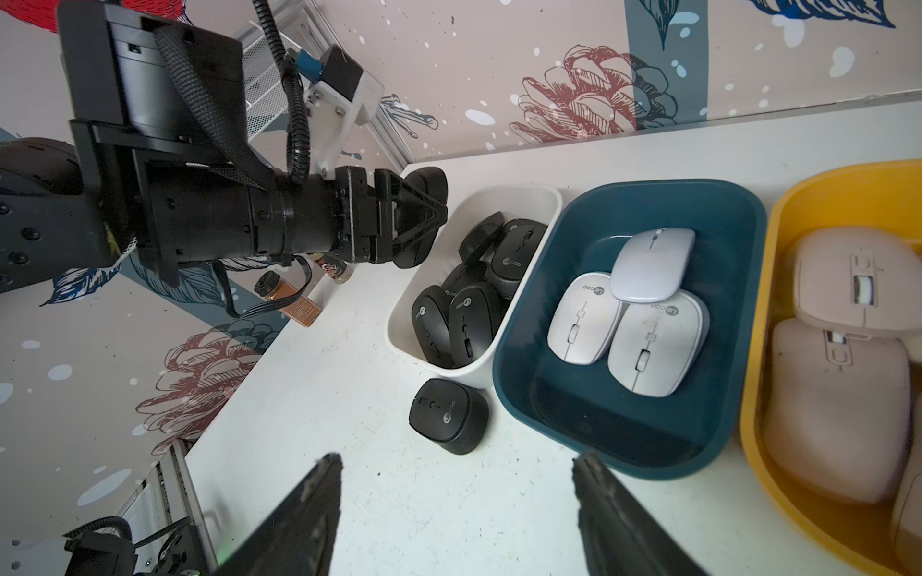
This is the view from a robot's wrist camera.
### Sideways, where's the blue bin seen at (658, 438) compared to the fingertips in cm?
right: 15.2

### Check whether the black mouse seen at (430, 305) sits less than 60 cm away from the jaw tips. Yes or no?
yes

### Would moving the gripper 5 cm in its pointing direction leave it still before the blue bin seen at (658, 438)? Yes or no?
yes

### Along the approach direction, how far is the white mice seen at (661, 332) past the fingertips in cm?
15.8

### Is the white mice seen at (661, 332) left or right of the gripper, and by how much in cm?
right: 16.3

